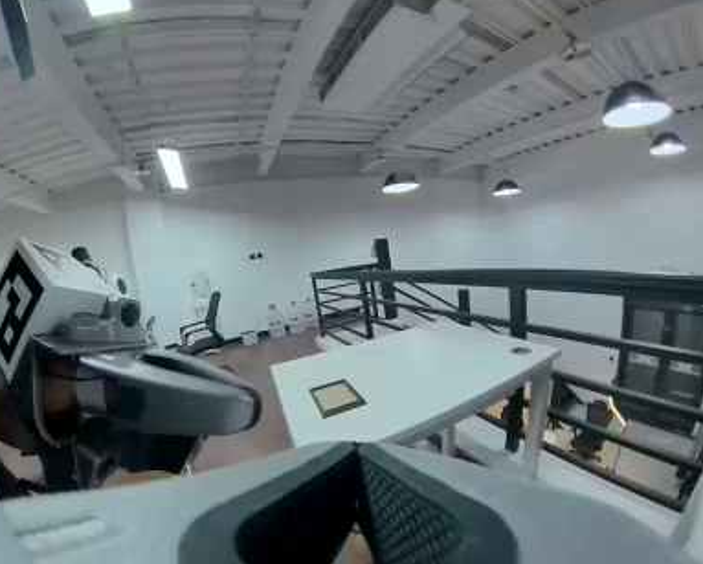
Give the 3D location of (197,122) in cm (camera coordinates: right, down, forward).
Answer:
(-161.8, -169.1, 252.2)

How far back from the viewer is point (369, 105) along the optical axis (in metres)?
2.483

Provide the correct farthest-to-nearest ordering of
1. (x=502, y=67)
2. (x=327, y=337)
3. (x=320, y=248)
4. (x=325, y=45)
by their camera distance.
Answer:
(x=320, y=248) > (x=327, y=337) > (x=502, y=67) > (x=325, y=45)

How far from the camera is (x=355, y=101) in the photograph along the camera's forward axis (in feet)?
7.850

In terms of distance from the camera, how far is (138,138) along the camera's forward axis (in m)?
2.410

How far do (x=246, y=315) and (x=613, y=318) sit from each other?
5471mm

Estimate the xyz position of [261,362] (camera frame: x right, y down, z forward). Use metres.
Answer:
(-1.012, 0.894, 2.944)

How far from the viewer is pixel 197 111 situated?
2.345 m

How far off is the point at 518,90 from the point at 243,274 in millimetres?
4267

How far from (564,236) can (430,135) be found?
115.09 inches

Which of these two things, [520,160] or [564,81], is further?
[520,160]

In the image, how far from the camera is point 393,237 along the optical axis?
4.623 m

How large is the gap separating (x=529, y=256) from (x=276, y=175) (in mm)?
4680

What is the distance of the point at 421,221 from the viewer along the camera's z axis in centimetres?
485.2

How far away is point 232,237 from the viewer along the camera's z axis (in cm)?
362.0

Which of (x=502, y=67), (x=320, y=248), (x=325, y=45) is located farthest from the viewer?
(x=320, y=248)

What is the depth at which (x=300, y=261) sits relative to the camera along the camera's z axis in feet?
13.173

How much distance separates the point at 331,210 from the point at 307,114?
1509 mm

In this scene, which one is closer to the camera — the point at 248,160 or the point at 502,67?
the point at 502,67

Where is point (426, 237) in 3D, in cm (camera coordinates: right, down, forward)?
(136.0, -81.0, 490.0)

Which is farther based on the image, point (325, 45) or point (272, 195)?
point (272, 195)

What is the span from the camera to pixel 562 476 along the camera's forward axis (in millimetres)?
683

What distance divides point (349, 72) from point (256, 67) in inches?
31.52
